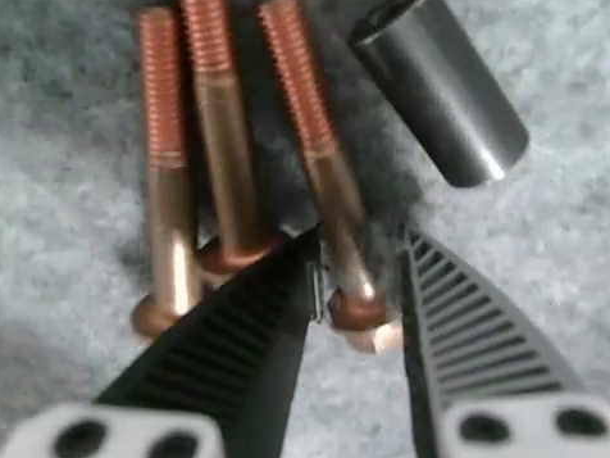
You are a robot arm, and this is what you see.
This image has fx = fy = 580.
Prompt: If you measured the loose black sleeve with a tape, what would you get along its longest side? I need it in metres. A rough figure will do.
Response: 0.04

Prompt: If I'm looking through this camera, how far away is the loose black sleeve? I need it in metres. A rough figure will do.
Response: 0.10

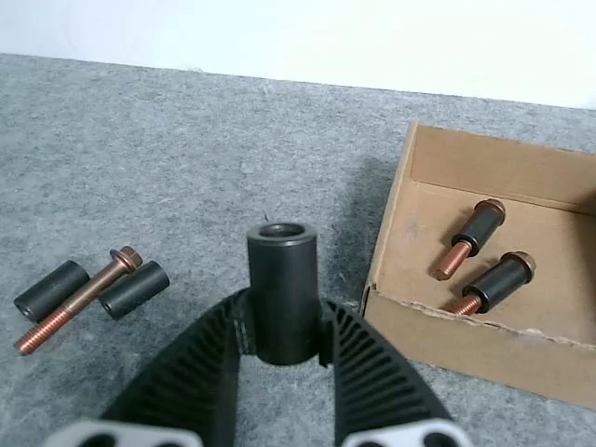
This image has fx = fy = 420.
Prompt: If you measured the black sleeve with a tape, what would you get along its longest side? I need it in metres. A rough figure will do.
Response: 0.04

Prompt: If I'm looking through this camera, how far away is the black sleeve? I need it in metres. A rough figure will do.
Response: 0.11

